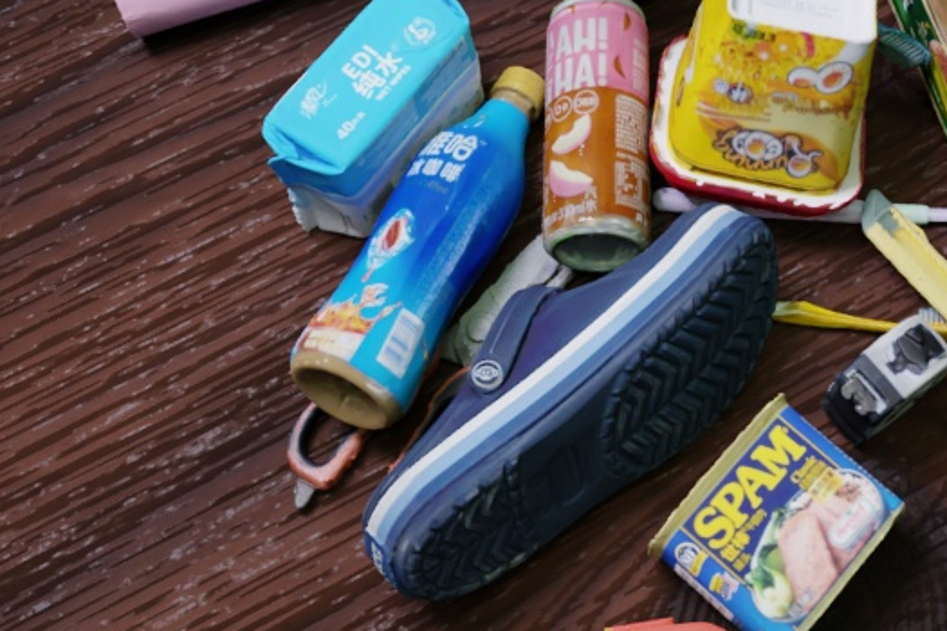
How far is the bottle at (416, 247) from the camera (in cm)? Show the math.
Edge pixels: (537, 73), (324, 412)
True size ~ 21.2 cm
Apparent size = sqrt((537 - 324)**2 + (412 - 73)**2) = 400 px
Focal length ~ 1660 px
Depth = focal length * true size / apparent size = 1660 * 21.2 / 400 = 88.0 cm
